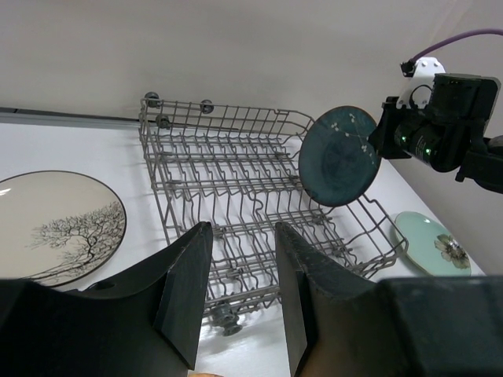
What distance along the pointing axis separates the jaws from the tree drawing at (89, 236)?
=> about 16.3 cm
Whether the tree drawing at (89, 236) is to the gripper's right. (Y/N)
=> N
